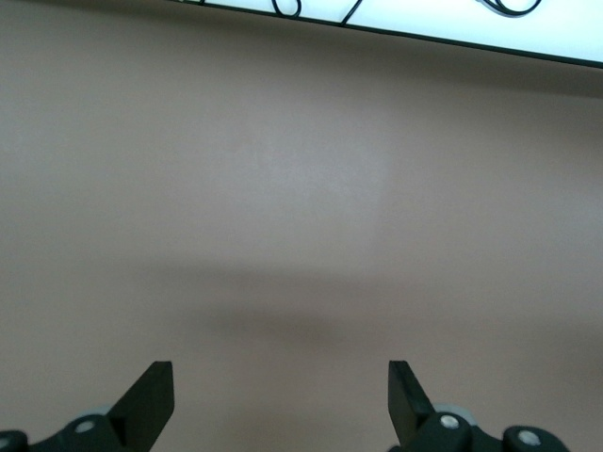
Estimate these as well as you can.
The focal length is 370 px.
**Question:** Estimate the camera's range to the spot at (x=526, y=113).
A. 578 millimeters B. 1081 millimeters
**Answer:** A.

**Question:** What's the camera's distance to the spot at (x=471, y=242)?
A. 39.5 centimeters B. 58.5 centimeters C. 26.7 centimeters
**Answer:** B.

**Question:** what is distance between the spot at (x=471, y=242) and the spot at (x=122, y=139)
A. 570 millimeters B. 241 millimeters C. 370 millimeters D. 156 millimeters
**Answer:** A.

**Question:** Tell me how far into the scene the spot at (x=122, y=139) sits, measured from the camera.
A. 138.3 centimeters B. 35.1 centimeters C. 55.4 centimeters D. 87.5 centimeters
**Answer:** C.

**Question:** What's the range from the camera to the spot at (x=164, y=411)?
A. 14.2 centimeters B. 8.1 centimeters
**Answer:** A.

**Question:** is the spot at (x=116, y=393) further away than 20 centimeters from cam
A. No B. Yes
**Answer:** B.

